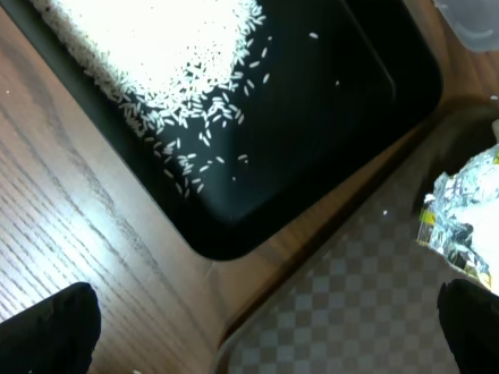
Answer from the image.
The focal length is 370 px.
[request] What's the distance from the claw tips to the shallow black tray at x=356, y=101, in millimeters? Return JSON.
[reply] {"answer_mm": 191}
